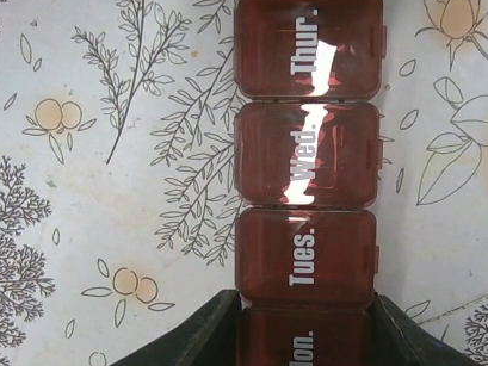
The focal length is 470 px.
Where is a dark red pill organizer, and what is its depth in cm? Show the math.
Position in the image: (309, 29)
Endpoints: (236, 224), (375, 224)
Size in pixels = 375 - 236 = 139 px
Actual size ≈ 3.8 cm
Distance from the camera = focal length · actual size / size in pixels = 470 · 3.8 / 139 = 12.8 cm
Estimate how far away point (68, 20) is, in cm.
14.9
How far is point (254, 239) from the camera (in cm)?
13.1
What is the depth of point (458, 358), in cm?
9.2
